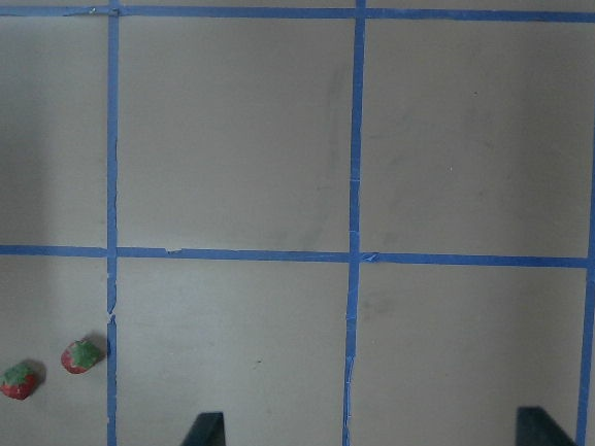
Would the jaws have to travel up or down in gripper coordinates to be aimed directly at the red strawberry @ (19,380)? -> You'd move down.
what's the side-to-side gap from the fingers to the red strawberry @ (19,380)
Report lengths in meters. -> I'd say 0.321 meters to the left.
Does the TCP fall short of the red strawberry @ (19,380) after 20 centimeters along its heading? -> Yes
